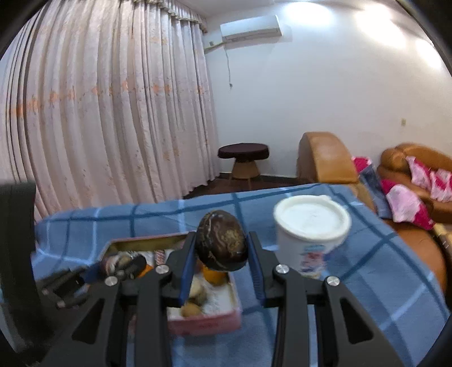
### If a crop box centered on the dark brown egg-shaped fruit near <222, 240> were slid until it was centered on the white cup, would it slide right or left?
right

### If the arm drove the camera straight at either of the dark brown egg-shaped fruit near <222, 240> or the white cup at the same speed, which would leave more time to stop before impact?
the white cup

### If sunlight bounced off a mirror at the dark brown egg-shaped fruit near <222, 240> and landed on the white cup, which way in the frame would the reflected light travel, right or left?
right

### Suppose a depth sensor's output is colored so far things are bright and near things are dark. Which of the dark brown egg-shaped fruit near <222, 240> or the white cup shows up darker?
the dark brown egg-shaped fruit

